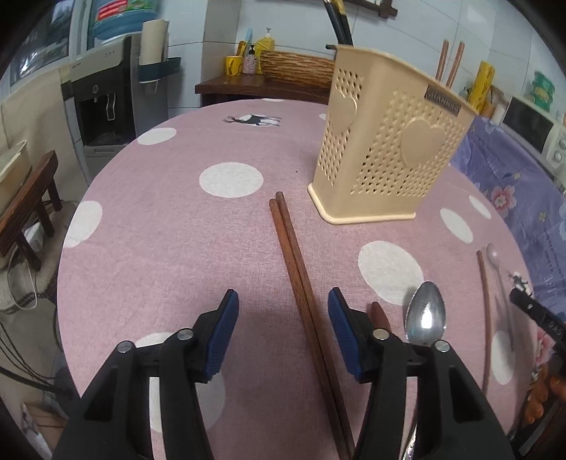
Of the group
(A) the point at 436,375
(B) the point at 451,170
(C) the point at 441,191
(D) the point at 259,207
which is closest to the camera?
(A) the point at 436,375

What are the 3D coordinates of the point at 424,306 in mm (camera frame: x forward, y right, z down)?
(134, 107, 53)

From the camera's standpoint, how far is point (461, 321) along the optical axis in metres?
0.145

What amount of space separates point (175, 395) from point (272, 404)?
7.8 centimetres

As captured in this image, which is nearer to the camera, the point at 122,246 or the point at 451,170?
the point at 122,246

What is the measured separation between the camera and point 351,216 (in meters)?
0.204

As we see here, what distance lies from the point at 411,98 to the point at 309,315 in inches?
6.67

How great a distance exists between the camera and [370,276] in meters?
0.168

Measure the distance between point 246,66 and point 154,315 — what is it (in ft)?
3.626

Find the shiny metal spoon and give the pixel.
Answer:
[425, 315]

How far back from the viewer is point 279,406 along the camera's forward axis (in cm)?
9.7

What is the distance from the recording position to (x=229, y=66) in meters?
0.762

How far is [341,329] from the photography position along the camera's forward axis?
0.298 ft

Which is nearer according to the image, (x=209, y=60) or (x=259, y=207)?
(x=259, y=207)

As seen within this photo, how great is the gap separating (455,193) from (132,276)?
19.79 inches

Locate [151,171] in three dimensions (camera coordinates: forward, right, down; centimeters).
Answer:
(22.2, -16.2, -8.2)

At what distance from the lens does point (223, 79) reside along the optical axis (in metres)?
0.701

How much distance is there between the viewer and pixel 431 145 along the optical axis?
0.147 meters
